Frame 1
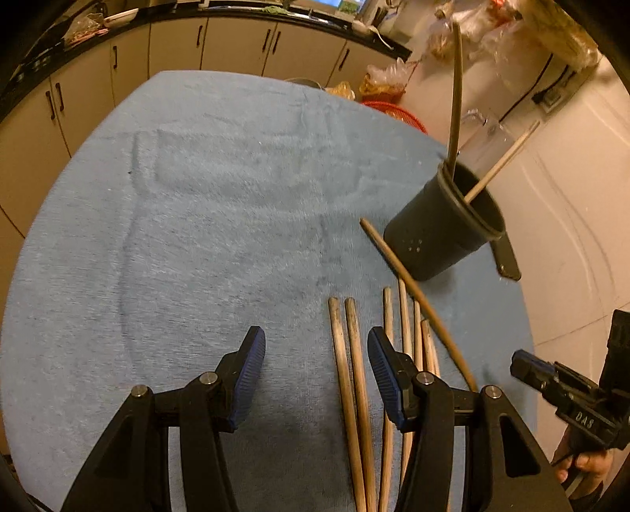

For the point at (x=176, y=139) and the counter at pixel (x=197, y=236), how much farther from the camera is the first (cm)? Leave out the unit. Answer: 3.4
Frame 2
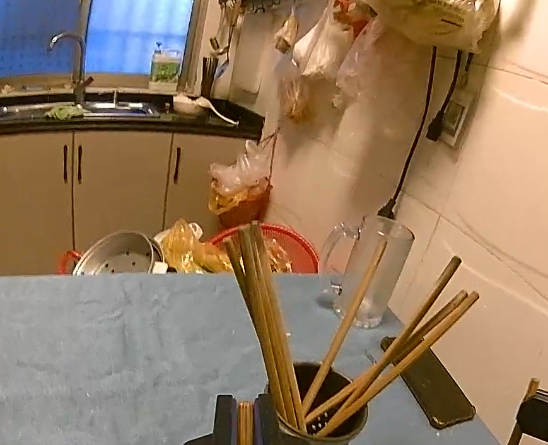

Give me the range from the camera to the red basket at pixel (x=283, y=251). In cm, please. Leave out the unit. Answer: 102.7
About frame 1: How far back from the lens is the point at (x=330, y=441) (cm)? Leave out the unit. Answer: 13.9
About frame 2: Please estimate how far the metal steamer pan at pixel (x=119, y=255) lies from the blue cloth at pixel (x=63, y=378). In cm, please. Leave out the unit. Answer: 58.5
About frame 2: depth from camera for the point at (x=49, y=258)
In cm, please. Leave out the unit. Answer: 139.1
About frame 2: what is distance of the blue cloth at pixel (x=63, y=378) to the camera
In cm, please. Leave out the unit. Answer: 32.8
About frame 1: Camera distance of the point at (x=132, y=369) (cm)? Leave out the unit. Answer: 11.5
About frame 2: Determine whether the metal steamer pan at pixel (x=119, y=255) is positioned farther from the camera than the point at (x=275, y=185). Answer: Nope.
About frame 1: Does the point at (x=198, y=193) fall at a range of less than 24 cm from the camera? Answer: Yep.
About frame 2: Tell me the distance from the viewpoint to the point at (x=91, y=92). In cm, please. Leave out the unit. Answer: 164.0
